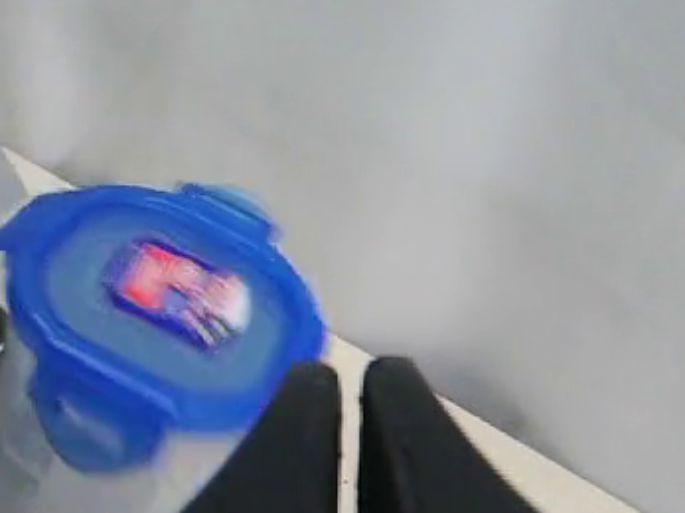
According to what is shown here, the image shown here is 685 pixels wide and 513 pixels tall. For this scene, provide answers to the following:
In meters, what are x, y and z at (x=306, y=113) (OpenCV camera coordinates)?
(-0.019, -0.078, 0.528)

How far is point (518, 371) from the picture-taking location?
53.7 centimetres

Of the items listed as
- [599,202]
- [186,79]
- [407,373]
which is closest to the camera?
[407,373]

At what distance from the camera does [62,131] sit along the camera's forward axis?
61.1 cm

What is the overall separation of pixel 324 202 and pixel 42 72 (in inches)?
8.01

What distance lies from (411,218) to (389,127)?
52mm

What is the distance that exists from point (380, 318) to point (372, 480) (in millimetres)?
463

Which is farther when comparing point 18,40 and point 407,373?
point 18,40

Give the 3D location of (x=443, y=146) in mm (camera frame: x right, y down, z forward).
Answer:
(52, -57, 502)

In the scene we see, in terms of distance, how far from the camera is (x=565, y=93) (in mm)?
464

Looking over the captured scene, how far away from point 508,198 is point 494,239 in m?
0.026

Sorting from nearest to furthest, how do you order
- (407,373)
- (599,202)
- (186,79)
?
(407,373) < (599,202) < (186,79)

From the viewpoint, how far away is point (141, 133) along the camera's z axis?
58.4cm

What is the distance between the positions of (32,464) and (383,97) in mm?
312

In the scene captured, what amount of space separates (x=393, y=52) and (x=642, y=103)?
0.124 meters

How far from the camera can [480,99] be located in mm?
483

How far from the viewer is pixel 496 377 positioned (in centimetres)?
54.5

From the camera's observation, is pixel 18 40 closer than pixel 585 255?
No

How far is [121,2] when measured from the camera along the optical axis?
21.78 inches

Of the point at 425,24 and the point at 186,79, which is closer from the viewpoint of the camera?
the point at 425,24

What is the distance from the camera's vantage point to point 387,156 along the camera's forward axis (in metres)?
0.518

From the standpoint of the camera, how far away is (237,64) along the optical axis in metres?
0.535

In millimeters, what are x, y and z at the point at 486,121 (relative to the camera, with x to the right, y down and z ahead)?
(72, -68, 486)
